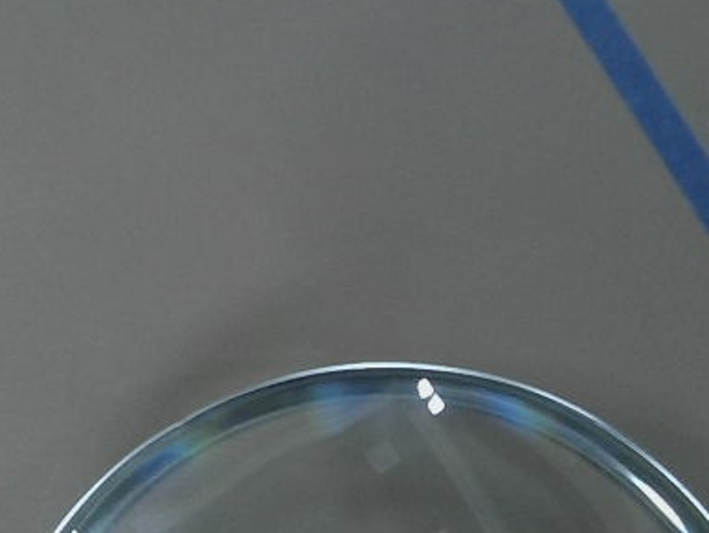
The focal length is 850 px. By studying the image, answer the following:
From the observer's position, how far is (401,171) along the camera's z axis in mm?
219

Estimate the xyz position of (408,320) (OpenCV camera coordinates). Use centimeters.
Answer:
(1.4, 1.4, 21.5)

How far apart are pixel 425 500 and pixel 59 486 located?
9.2 centimetres

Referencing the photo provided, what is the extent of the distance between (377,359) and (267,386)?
2.9cm

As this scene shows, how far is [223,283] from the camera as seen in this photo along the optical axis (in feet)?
0.71

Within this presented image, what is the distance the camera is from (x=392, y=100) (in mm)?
221

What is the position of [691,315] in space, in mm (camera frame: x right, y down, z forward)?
(84, 12, 215)

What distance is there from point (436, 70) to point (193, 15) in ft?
0.21

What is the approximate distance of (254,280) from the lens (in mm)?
216

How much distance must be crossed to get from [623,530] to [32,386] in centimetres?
15.0

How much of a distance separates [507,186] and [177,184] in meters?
0.08

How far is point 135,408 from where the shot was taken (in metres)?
0.21

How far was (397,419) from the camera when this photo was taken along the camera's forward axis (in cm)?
20.7

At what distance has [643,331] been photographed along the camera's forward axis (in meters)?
0.21

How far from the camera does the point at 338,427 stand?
20.7 cm

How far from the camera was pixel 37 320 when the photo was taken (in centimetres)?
21.4

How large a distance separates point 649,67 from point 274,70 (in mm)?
95

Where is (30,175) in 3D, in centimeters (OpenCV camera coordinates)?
(-8.3, -2.3, 21.8)
